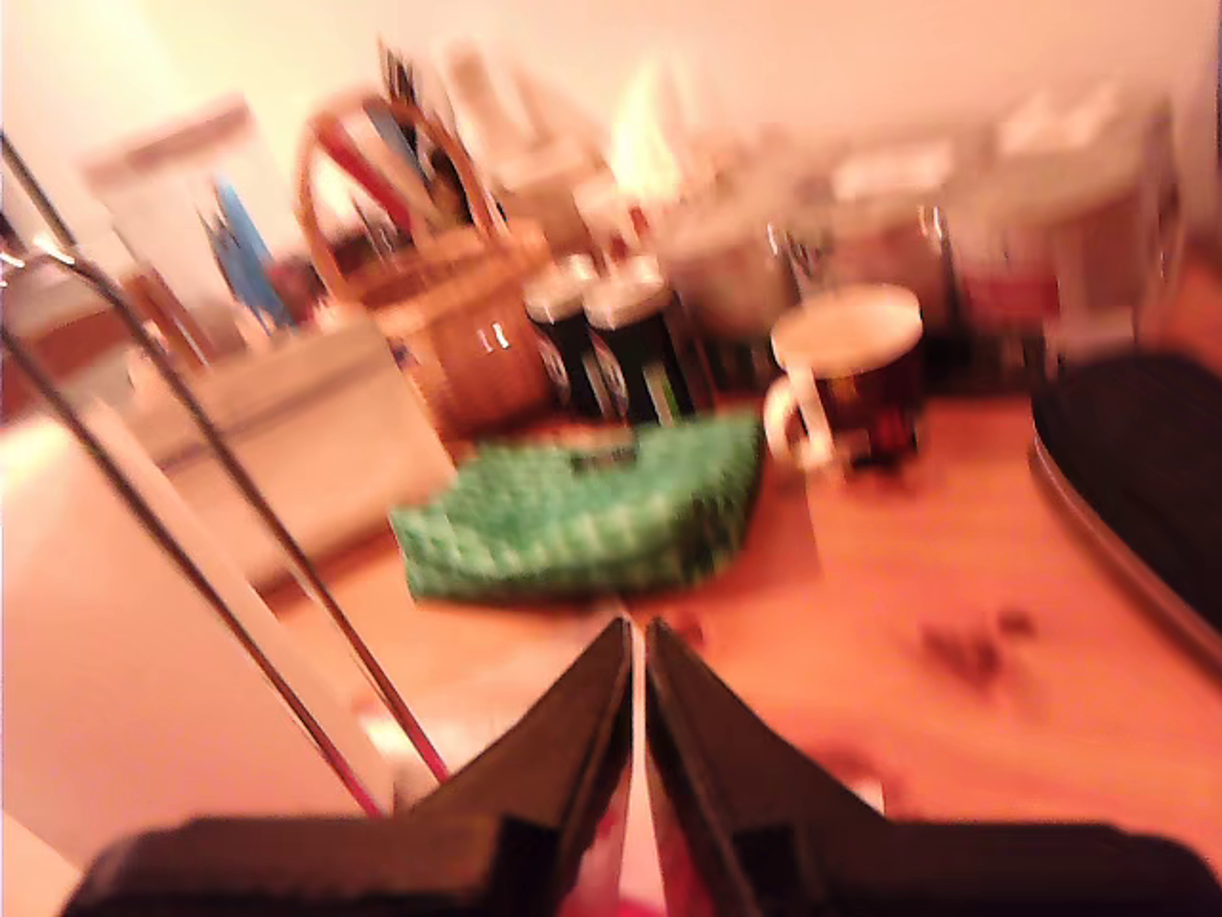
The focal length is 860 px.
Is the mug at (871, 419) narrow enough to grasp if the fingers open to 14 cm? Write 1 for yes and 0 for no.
1
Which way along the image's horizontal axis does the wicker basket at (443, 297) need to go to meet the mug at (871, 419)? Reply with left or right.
right
